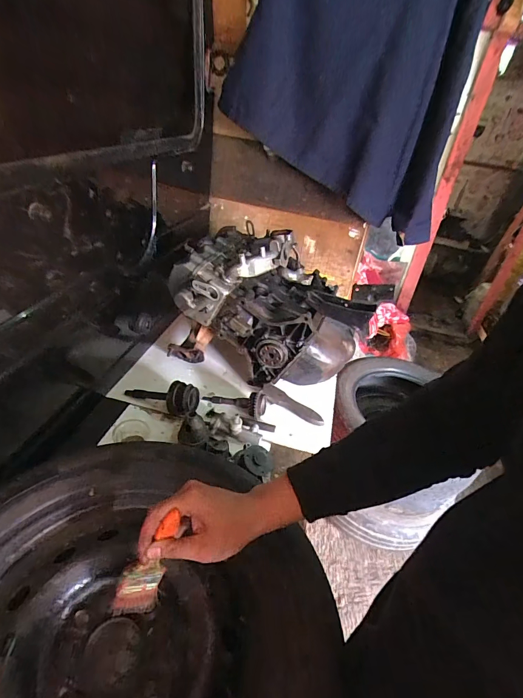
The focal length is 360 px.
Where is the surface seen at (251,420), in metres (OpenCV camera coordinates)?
(-0.024, 0.170, 0.849)

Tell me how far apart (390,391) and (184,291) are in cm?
99.5

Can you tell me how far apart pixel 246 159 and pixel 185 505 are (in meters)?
1.008

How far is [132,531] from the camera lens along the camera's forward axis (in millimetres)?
530

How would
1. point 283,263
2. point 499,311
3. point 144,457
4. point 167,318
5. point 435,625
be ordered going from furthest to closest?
point 499,311, point 167,318, point 283,263, point 144,457, point 435,625

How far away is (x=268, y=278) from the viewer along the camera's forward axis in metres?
0.959

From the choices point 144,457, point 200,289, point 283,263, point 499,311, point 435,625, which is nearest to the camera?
point 435,625

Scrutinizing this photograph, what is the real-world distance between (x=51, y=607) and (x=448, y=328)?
2.585m

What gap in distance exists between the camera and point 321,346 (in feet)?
2.883

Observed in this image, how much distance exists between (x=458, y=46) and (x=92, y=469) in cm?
113.9

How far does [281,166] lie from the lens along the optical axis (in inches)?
39.54

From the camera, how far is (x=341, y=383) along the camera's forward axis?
127.1cm

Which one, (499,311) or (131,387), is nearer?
(131,387)

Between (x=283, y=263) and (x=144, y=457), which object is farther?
(x=283, y=263)

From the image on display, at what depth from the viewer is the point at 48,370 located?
2.815 feet

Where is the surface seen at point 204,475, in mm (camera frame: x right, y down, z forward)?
(-86, 191, 538)

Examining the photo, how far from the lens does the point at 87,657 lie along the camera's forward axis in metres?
0.419

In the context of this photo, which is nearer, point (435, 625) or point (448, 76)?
point (435, 625)

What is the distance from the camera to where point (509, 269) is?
6.901ft

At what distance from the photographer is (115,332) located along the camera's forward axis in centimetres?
102.8

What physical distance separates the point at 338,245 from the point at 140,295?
2.087 feet

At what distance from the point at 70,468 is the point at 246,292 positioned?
0.536 meters

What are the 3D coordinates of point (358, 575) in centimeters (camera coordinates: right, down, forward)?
(33.8, 78.7, 123.7)
